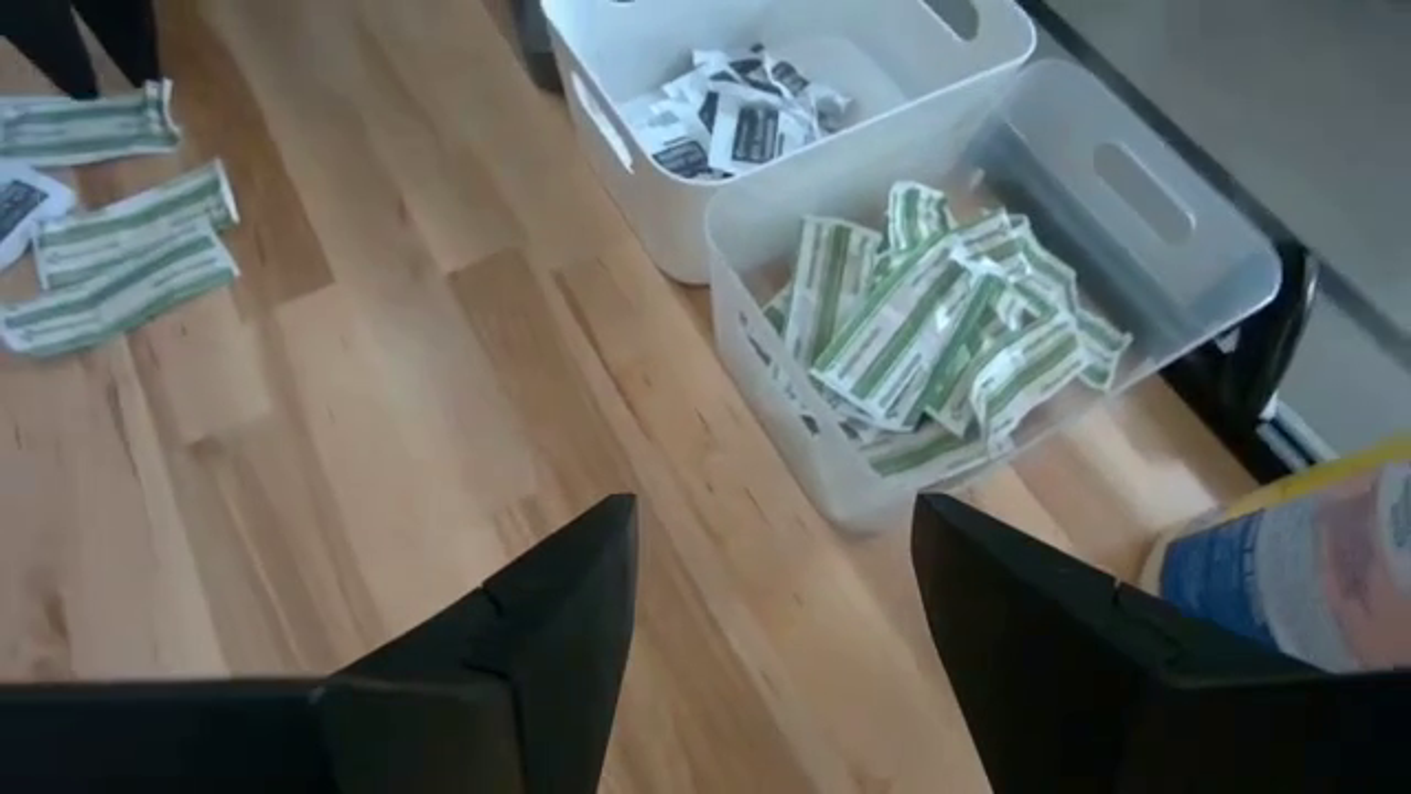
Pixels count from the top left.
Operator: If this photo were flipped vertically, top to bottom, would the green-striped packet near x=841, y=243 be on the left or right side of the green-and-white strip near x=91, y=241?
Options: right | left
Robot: right
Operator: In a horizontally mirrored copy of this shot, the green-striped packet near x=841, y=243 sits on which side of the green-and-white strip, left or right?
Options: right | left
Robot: left
